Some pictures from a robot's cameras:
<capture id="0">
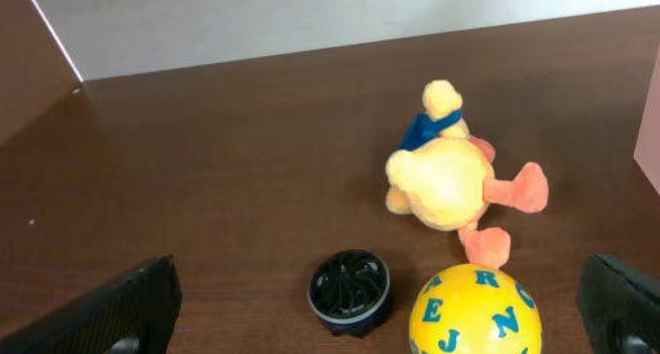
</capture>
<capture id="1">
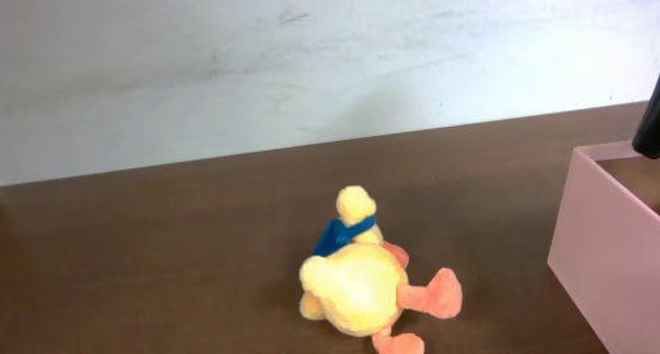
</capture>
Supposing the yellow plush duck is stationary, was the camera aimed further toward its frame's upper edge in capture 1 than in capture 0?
yes
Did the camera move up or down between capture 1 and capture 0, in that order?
down
